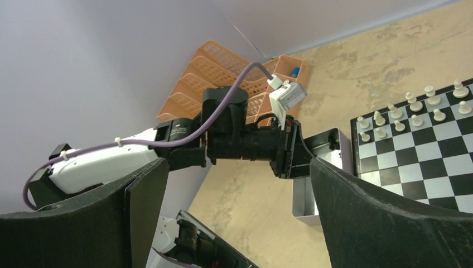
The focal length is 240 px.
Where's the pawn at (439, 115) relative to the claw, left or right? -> Right
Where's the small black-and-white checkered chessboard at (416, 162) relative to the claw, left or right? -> Right
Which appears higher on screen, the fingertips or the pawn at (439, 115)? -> The pawn at (439, 115)
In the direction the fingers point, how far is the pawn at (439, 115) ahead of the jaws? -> 20.2 centimetres
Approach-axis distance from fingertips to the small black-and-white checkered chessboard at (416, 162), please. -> 13.7 centimetres
